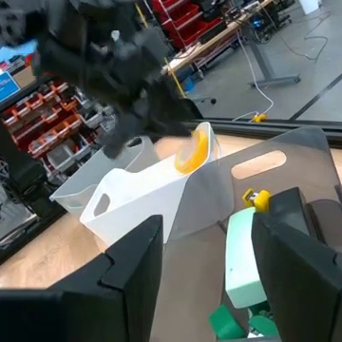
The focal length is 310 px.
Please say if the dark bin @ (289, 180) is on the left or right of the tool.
right
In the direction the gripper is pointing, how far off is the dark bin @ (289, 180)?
18.6 centimetres
